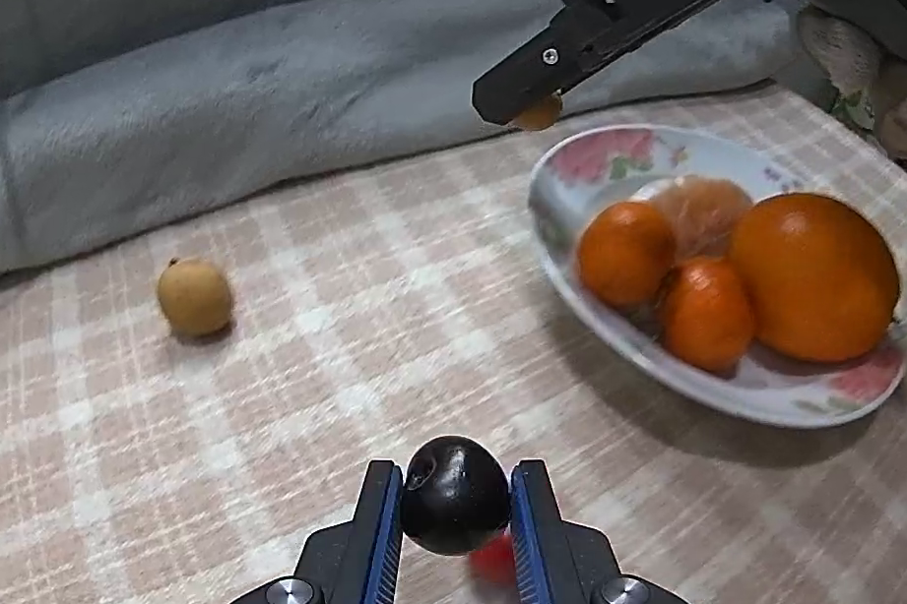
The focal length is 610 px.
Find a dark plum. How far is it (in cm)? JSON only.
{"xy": [455, 494], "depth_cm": 11.8}
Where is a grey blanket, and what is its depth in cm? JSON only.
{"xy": [233, 44], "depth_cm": 24.0}
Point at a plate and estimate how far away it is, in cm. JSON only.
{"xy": [573, 172], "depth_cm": 25.9}
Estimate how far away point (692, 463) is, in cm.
19.4
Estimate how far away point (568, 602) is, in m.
0.080
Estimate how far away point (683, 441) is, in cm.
20.0
